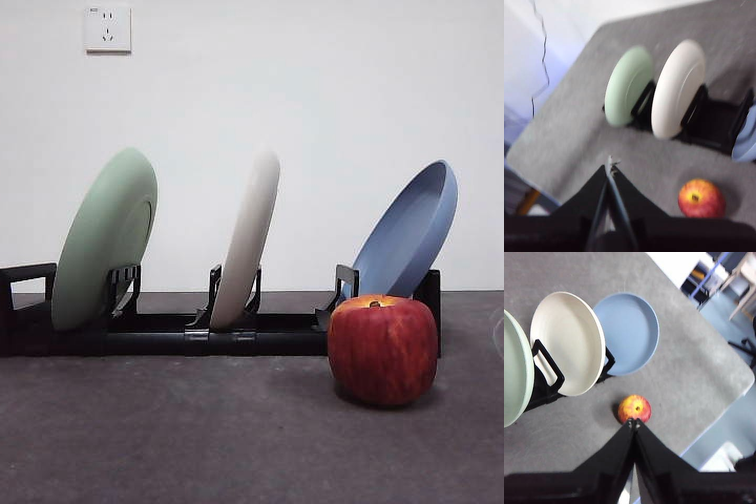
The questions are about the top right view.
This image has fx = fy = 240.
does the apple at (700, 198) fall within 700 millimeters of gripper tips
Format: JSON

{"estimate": true}

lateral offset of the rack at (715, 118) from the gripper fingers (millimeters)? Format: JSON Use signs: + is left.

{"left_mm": -230}

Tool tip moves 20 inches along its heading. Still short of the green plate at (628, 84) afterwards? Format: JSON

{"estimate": false}

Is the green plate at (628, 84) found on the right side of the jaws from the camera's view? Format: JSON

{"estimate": true}

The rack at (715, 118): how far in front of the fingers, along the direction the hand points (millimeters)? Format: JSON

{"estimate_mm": 367}

